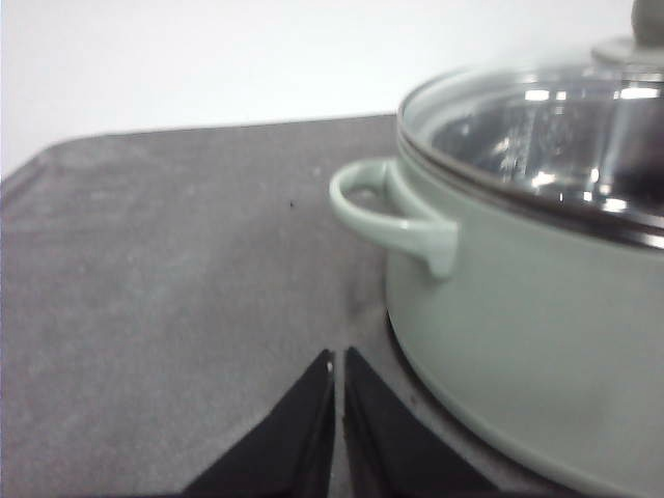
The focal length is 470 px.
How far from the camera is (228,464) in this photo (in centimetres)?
7.5

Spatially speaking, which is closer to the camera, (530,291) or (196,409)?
(530,291)

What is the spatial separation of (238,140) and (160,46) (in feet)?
0.53

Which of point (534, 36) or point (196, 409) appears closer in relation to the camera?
point (196, 409)

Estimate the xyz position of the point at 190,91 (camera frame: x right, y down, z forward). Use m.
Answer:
(-0.224, -0.226, 0.685)

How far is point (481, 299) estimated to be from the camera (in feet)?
0.59

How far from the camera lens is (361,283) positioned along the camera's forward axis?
362 millimetres

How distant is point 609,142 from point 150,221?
0.40 meters

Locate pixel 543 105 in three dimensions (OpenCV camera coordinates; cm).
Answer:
(13.4, -9.7, 32.1)

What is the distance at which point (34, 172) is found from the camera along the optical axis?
602 mm

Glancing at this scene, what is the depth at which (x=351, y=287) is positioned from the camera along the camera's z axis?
1.178ft

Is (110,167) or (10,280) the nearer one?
(10,280)

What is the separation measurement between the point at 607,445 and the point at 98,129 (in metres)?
0.74

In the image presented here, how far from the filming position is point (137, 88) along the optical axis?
0.68m

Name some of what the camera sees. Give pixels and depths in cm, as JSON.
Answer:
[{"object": "steamer", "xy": [540, 260], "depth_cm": 15.6}]

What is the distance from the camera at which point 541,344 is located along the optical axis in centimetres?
16.9

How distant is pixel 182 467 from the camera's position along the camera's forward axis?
9.44 inches

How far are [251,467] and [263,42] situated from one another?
0.68 meters
